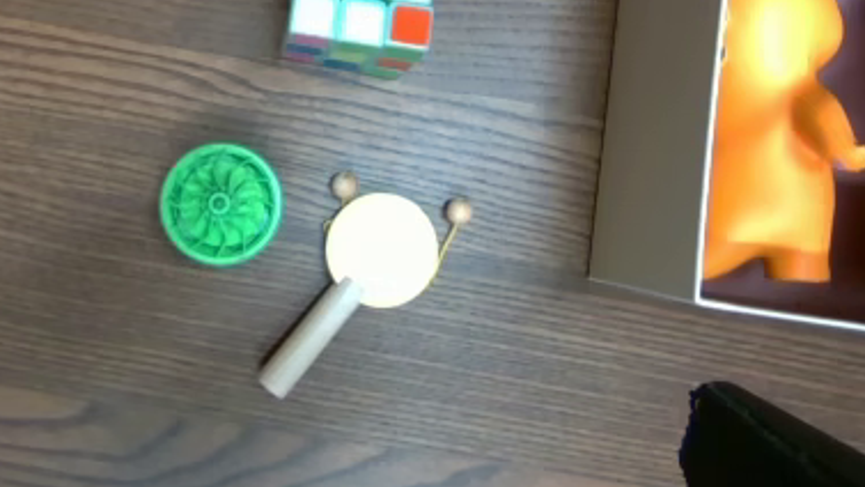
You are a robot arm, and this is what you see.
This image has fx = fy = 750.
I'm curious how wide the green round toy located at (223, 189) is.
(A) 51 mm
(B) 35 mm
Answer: (A)
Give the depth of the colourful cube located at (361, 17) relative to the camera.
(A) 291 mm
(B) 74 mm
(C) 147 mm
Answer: (A)
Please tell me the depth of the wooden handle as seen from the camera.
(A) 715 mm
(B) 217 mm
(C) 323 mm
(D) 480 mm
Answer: (C)
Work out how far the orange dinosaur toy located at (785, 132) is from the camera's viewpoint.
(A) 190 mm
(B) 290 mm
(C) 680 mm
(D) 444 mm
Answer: (B)
